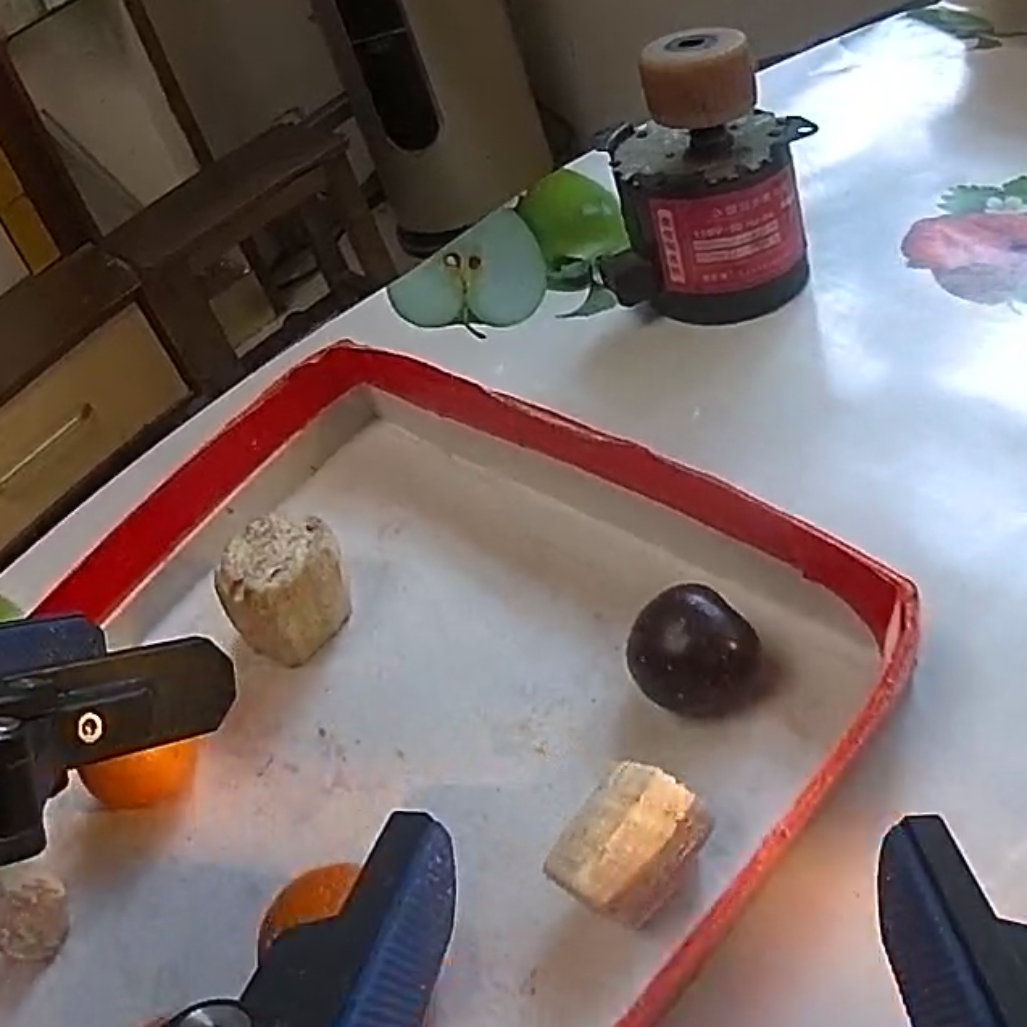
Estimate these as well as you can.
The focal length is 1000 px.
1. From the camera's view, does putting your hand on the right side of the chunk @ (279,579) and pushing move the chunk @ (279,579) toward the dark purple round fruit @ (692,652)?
no
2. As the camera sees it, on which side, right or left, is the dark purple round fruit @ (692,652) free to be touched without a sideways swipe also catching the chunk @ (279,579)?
right
